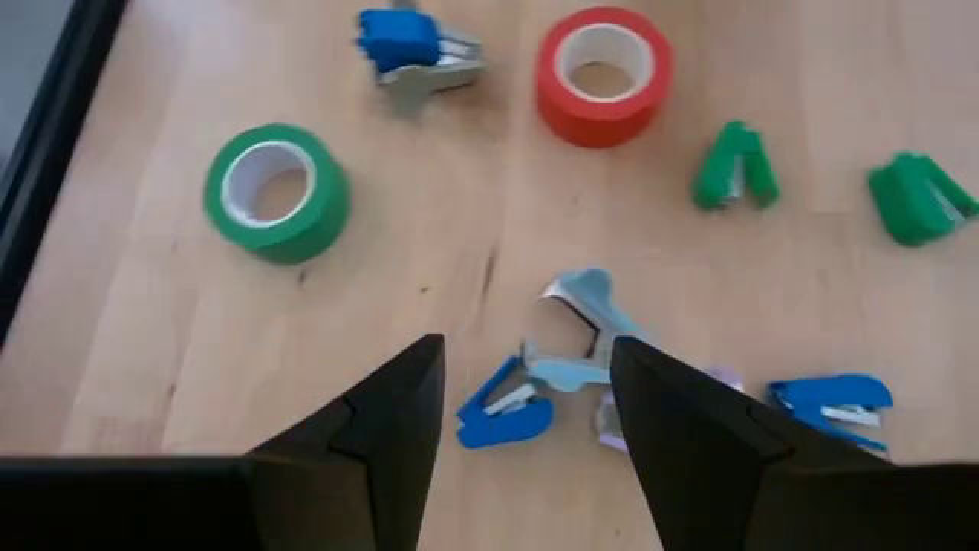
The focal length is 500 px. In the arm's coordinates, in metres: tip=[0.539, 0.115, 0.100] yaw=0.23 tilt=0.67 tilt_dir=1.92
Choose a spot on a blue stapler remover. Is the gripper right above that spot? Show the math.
Blue stapler remover: pixel (505, 406)
Spot straight below the gripper: (536, 392)
Error right in the image ≈ -0.013 m
Error up in the image ≈ -0.005 m
Image right, in the arm's axes = (cos(yaw), sin(yaw)) = (cos(0.23), sin(0.23)) = (0.974, 0.228)
Image up, in the arm's axes = (-sin(yaw), cos(yaw)) = (-0.228, 0.974)
Move = error right × image right + error up × image up = -0.013 × (0.974, 0.228) + (-0.005) × (-0.228, 0.974) = (-0.012, -0.008) m
New position = tip + move = (0.539, 0.115) + (-0.012, -0.008) = (0.527, 0.107) m
Distance to move = √((-0.012)² + (-0.008)²) = 0.014 m
Lined up (within 0.02 m)? 0.014 < 0.02, so yes
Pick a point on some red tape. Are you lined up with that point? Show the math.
Red tape: pixel (603, 75)
Spot straight below the gripper: (536, 392)
Error right in the image ≈ 0.038 m
Error up in the image ≈ 0.155 m
Image right, in the arm's axes = (cos(yaw), sin(yaw)) = (cos(0.23), sin(0.23)) = (0.974, 0.228)
Image up, in the arm's axes = (-sin(yaw), cos(yaw)) = (-0.228, 0.974)
Move = error right × image right + error up × image up = 0.038 × (0.974, 0.228) + 0.155 × (-0.228, 0.974) = (0.002, 0.160) m
New position = tip + move = (0.539, 0.115) + (0.002, 0.160) = (0.541, 0.275) m
Distance to move = √(0.002² + 0.160²) = 0.160 m
Lined up (within 0.02 m)? 0.160 ≥ 0.02, so no
